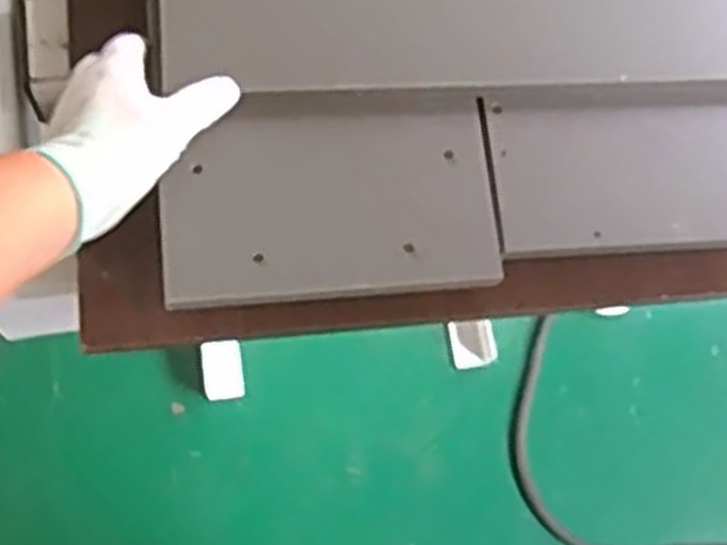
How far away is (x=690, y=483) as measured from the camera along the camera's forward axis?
4.967ft

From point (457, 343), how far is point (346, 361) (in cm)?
17.0

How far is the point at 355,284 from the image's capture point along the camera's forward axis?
2.086ft

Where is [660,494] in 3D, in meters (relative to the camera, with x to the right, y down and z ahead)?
(0.440, 0.330, 1.498)

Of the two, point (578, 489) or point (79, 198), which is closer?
point (79, 198)

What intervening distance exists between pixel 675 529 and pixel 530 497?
0.726 ft

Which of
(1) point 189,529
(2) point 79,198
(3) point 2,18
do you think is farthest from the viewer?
(1) point 189,529

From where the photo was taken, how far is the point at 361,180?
65.7cm

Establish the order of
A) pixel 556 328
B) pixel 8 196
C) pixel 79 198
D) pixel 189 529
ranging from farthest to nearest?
pixel 556 328
pixel 189 529
pixel 79 198
pixel 8 196

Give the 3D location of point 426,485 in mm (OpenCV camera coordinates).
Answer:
(91, 308, 1458)

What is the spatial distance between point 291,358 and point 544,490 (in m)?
0.418

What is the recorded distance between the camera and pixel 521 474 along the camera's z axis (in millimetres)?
1475

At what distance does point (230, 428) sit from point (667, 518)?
654 millimetres

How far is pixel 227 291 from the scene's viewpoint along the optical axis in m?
0.625

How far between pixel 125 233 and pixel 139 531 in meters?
0.848

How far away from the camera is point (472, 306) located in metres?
0.676

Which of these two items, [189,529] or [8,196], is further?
[189,529]

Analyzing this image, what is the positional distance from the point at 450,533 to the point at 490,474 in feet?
0.342

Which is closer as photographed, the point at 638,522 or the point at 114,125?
the point at 114,125

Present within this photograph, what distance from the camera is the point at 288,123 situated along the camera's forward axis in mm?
658

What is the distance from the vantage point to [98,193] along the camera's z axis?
565 millimetres

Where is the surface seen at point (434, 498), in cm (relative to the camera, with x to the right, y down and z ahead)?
(10.2, 32.7, 145.4)

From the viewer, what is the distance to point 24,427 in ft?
4.617
